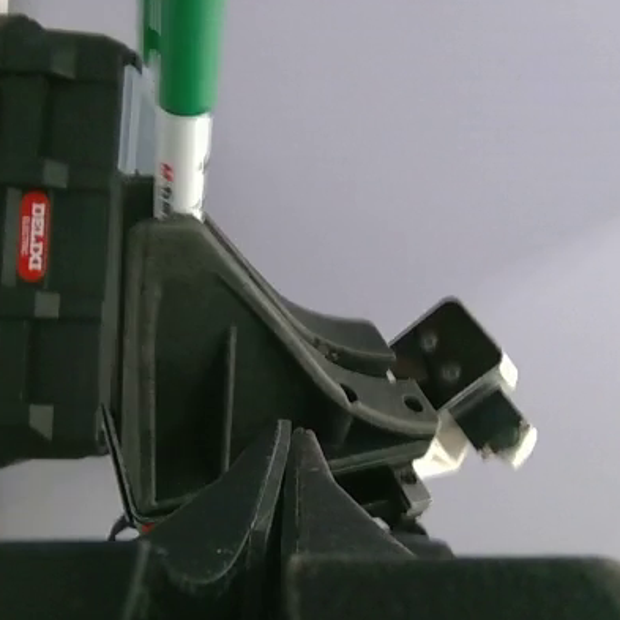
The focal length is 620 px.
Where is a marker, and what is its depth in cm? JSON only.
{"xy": [191, 3], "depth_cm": 10.2}
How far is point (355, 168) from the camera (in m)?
0.754
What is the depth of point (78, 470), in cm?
76.3
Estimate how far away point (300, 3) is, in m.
0.763
